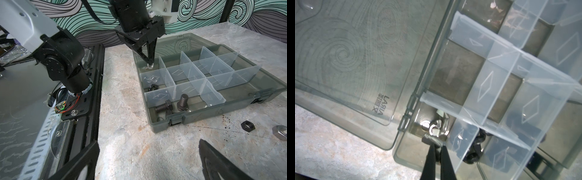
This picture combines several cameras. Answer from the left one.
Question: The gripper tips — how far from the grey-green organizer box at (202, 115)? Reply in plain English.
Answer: Distance is 0.156 m.

